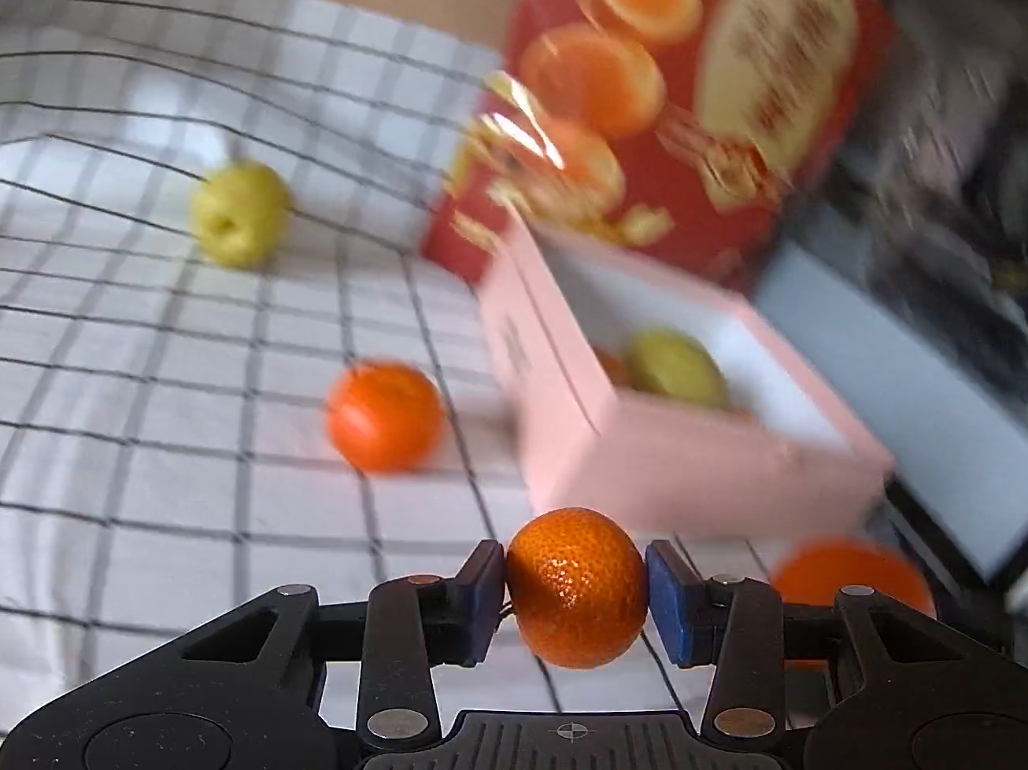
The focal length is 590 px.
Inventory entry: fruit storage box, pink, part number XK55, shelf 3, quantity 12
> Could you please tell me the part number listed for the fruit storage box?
XK55
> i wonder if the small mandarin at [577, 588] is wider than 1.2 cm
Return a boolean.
True
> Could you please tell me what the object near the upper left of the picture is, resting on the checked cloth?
A yellow-green fruit, possibly an apple
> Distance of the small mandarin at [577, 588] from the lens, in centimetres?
12.2 cm.
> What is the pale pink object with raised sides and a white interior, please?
It is an open box with some fruit inside.
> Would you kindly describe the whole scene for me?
A black gripper holds an orange citrus fruit above a white cloth with a dark grid pattern. More fruit lies on the cloth and inside an open pink box, and a shiny red package with pictures of orange fruit stands behind it. The background is blurry, with dark items on the right.
